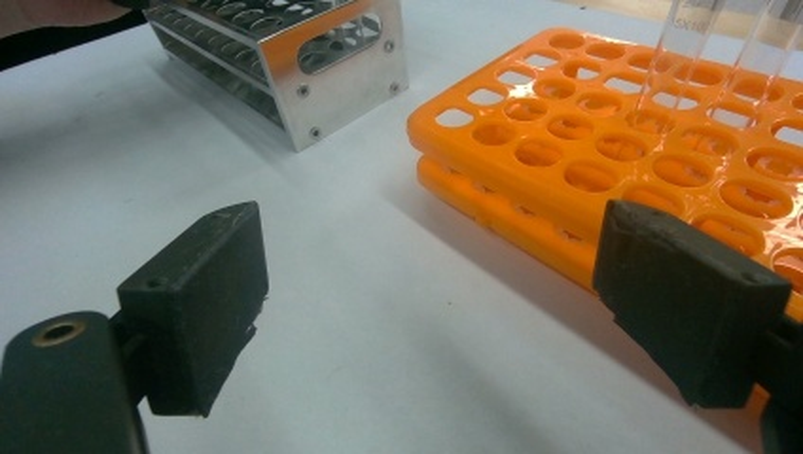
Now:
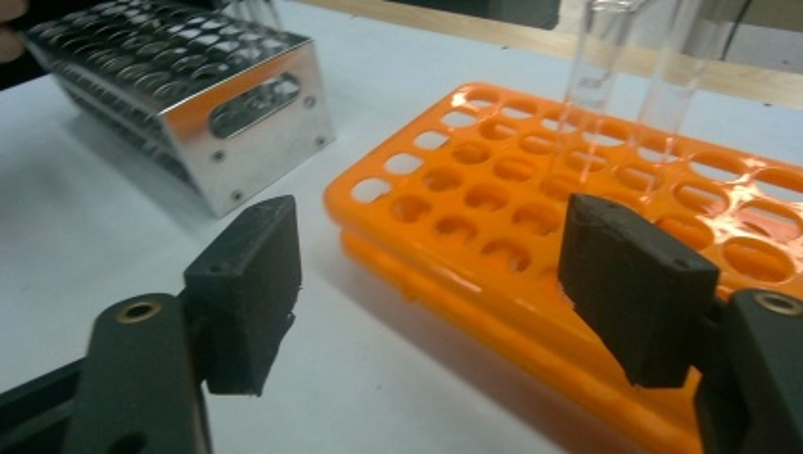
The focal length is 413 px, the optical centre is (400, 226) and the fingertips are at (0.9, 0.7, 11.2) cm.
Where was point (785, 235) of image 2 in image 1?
out of view
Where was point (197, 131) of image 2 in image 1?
[287, 64]
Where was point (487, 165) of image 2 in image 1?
[571, 100]
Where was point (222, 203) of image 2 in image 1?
[302, 137]
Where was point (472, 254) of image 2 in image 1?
[556, 173]
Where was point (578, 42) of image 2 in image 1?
out of view
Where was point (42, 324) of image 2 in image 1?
[142, 231]
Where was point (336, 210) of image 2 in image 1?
[419, 134]
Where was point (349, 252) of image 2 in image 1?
[424, 180]
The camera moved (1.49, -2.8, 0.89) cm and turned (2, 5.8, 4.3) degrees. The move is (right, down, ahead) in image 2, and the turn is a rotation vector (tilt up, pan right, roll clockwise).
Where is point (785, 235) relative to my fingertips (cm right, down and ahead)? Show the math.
In image 1: out of view, so can't triangulate
Depth: about 14.1 cm
Right of the camera = (x - centre x) * depth / focal length = (785 - 400) * 14.1 / 413 = 13.1 cm
Down from the camera = (y - centre y) * depth / focal length = (235 - 226) * 14.1 / 413 = 0.3 cm
From the fingertips = (right, down, depth) - fingertips = (13.1, 0.3, 14.1) - (0.9, 0.7, 11.2) = (12.2, -0.4, 2.9) cm
If I closed now, would that point be between the fingertips? no
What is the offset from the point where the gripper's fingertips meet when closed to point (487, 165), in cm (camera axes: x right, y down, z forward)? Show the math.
In image 1: (571, 100)
Lens distortion: small
Without the rotation = (571, 100) rotated by (-2, -5.8, -4.3) degrees = (514, 109)
Shift in y = 109 - 165 = -56 px
Pixels from centre = 109 - 226 = -117 px
Depth = (focal length * move down - pixels from centre * move ahead) / shift = (413 * (-2.8) - (-117) * 0.89) / (-56) = (-1156.4 - (-104.13)) / (-56) = -1052.27 / (-56) = 18.8 cm
Right of the camera = (x - centre x) * depth / focal length = (487 - 400) * 18.8 / 413 = 4.0 cm
Down from the camera = (y - centre y) * depth / focal length = (165 - 226) * 18.8 / 413 = -2.8 cm
From the fingertips = (right, down, depth) - fingertips = (4.0, -2.8, 18.8) - (0.9, 0.7, 11.2) = (3.1, -3.5, 7.6) cm
If I closed now, would that point be between the fingertips? no
